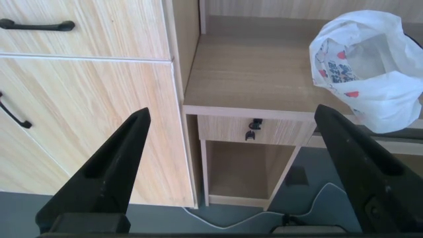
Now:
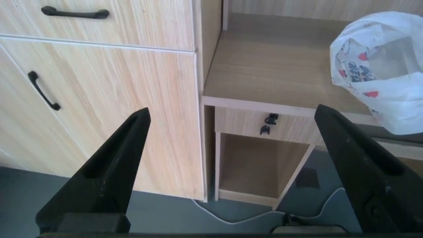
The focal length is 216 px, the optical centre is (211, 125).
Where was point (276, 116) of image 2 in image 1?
[260, 120]
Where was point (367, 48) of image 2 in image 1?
[345, 46]
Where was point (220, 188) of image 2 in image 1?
[210, 193]
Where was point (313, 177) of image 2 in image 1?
[302, 174]
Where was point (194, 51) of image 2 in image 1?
[170, 60]
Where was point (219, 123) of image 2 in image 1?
[203, 131]
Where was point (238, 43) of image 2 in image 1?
[217, 47]
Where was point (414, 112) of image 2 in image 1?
[393, 110]
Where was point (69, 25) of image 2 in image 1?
[31, 38]
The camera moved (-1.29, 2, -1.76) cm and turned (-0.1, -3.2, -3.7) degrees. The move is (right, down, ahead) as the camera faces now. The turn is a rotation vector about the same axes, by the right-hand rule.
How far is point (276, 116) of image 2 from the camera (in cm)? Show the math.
Match in image 1: (260, 120)
Lens distortion: small
Corrected for the turn = (260, 120) rotated by (0.1, 3.2, 3.7) degrees = (273, 123)
Shift in y = 123 − 116 = 7 px, too small to triangulate
Depth by eye ≈ 52.9 cm
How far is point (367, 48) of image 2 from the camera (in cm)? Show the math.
Match in image 1: (345, 46)
Lens distortion: small
Corrected for the turn = (345, 46) rotated by (0.1, 3.2, 3.7) degrees = (368, 52)
Shift in y = 52 − 48 = 4 px, too small to triangulate
Depth by eye ≈ 61.2 cm
